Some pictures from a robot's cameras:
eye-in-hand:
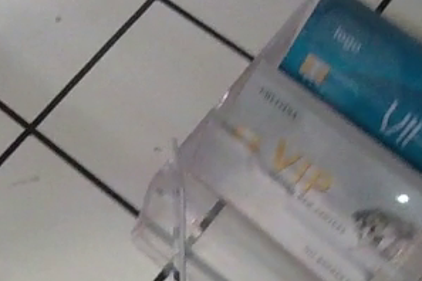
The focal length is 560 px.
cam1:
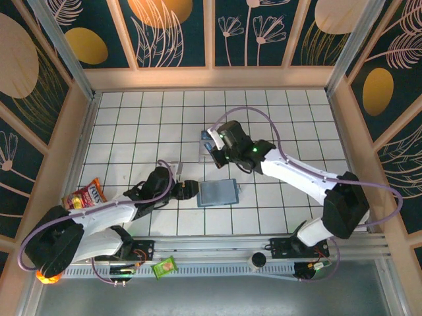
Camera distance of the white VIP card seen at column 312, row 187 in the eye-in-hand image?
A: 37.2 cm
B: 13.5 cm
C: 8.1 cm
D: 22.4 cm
D
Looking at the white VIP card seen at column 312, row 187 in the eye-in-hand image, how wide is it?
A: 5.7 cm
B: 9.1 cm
A
